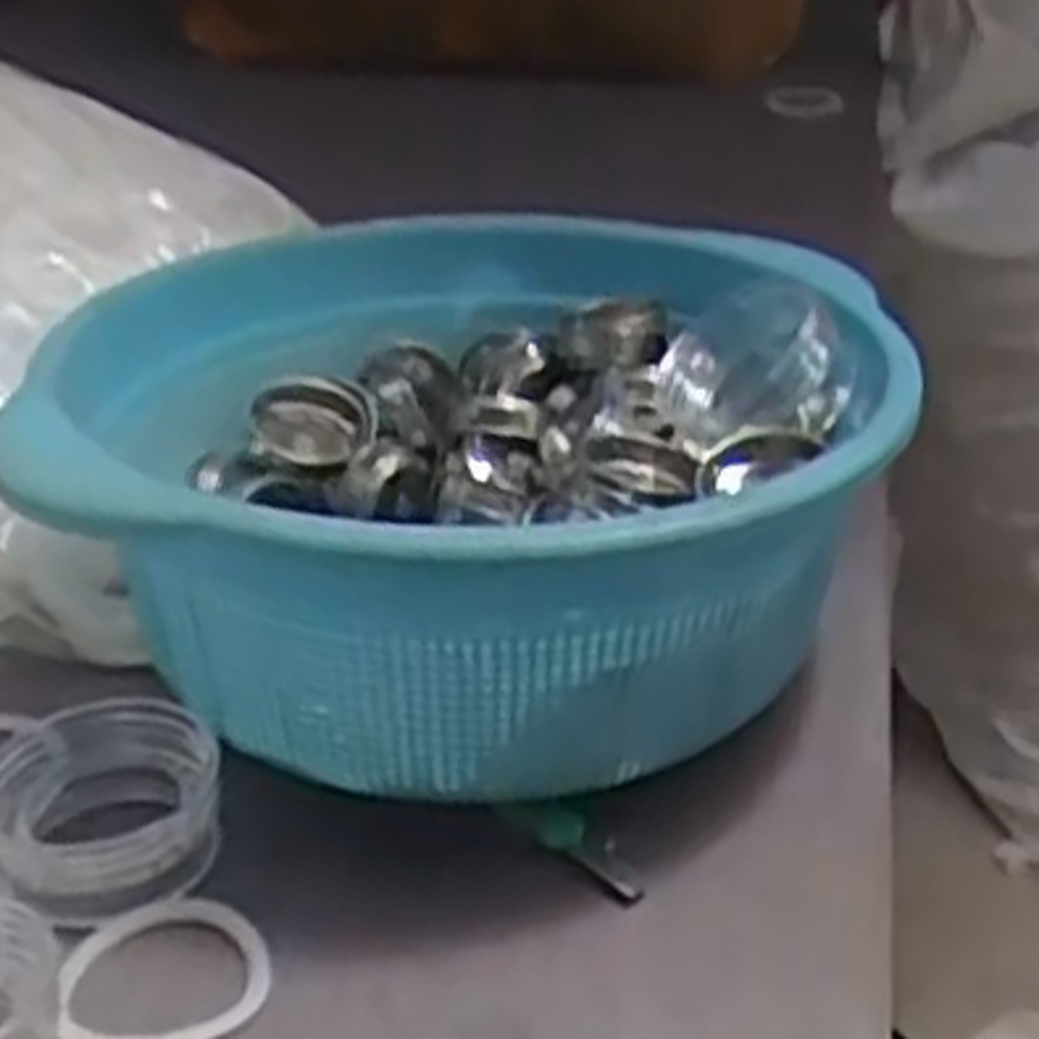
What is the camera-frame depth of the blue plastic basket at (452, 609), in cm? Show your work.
Edges: (0, 438), (910, 438)
Actual size across the view ≈ 32.3 cm
Size in pixels = 910 − 0 = 910 px
Focal length ≈ 1640 px
Distance = focal length × actual size ÷ size in pixels = 1640 × 32.3 ÷ 910 = 58.2 cm
